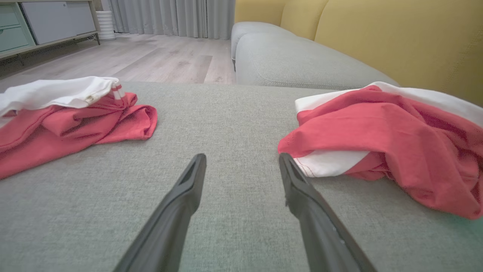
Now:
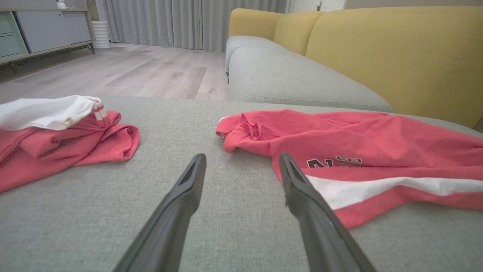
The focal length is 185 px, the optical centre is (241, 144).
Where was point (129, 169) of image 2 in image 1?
[150, 147]
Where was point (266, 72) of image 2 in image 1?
[275, 57]
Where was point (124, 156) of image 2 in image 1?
[145, 134]
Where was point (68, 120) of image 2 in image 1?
[89, 97]
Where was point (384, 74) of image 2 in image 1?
[398, 57]
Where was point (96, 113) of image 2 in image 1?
[115, 92]
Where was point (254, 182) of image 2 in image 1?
[274, 158]
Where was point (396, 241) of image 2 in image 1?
[420, 215]
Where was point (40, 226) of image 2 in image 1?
[67, 200]
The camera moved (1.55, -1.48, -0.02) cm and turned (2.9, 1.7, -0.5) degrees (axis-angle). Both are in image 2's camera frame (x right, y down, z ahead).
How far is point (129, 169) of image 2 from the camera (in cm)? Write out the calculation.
Same point in image 1: (150, 147)
Lens distortion: small
With the camera's turn undone = (150, 147) rotated by (-2.9, -1.7, 0.5) degrees = (143, 156)
Parallax in x = 143 - 129 = 14 px
Pixels from centre = 143 - 241 = -98 px
Depth = (focal length * move right - pixels from centre * move ahead) / parallax = (185 * 1.55 - (-98) * (-0.02)) / 14 = (286.75 - 1.96) / 14 = 284.79 / 14 = 20.3 cm
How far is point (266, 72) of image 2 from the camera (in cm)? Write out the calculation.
Same point in image 1: (275, 57)
Lens distortion: small
With the camera's turn undone = (275, 57) rotated by (-2.9, -1.7, 0.5) degrees = (269, 69)
Parallax in x = 269 - 266 = 3 px, too small to triangulate
Depth ≈ 73.1 cm
